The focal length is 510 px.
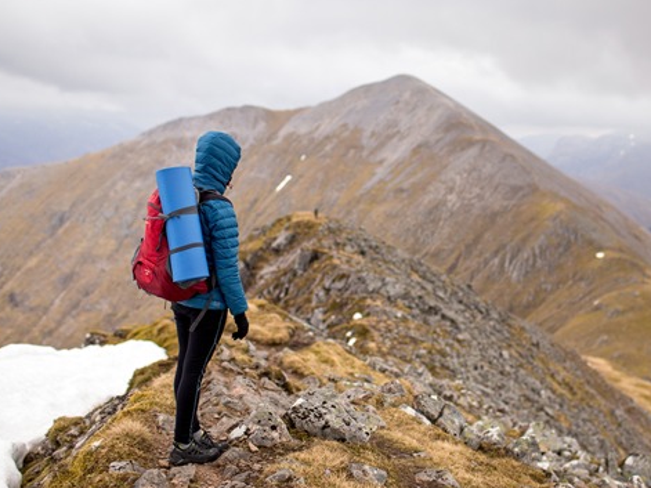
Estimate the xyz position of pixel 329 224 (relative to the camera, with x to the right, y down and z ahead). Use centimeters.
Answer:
(57, -208, 5718)

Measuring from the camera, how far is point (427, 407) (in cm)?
1719

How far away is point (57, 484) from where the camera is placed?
9.98 m

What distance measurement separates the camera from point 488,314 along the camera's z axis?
174 ft

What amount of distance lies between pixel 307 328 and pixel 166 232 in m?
19.8

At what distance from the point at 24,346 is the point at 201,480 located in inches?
523

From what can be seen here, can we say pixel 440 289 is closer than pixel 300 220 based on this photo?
Yes

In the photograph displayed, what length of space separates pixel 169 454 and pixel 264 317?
1656 centimetres

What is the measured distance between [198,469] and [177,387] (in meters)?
1.65

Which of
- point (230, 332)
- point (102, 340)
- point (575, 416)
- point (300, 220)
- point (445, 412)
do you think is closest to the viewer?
point (445, 412)

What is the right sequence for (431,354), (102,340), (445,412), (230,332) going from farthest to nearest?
(431,354) > (102,340) > (230,332) > (445,412)

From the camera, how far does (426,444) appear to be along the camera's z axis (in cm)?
1342

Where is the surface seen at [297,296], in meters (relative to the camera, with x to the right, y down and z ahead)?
(-2.42, 4.85, 46.85)

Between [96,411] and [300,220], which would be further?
[300,220]

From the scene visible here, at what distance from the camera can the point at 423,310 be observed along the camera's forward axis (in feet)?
138

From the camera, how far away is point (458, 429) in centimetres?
1671

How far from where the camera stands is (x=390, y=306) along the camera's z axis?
40.2m

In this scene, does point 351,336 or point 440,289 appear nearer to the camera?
point 351,336

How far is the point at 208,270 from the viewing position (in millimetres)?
8935

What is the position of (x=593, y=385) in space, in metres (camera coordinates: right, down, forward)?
(32.62, 17.25, 59.09)

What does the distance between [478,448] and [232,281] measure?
10184 mm

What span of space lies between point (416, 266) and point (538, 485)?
136 ft

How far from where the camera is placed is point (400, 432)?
13.9m
